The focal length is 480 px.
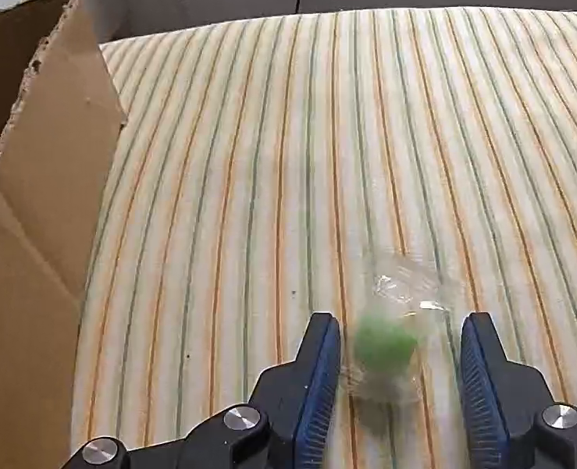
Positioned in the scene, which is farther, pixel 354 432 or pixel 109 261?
pixel 109 261

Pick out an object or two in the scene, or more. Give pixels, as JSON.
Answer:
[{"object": "clear wrapper", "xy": [386, 348]}]

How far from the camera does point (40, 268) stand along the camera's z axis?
0.390 ft

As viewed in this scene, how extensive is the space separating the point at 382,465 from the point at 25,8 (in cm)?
20.2

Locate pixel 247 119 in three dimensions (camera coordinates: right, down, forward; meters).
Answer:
(-0.017, -0.044, 0.185)

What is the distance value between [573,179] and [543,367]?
0.071 m

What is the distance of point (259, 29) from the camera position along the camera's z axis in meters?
0.224

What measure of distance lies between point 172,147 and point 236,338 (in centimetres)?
8.5

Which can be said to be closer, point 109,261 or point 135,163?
point 109,261

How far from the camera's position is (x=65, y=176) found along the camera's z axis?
14.0cm

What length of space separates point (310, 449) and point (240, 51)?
183 millimetres

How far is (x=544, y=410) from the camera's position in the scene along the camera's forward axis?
0.073 m

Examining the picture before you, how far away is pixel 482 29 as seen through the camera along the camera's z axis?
201 mm

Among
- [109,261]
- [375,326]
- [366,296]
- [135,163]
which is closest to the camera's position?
[375,326]

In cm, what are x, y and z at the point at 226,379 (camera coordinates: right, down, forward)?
(-1.8, 3.9, 12.6)

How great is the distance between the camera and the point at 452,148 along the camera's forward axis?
0.160m

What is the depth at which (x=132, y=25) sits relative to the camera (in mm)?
560

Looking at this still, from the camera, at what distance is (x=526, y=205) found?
140 mm
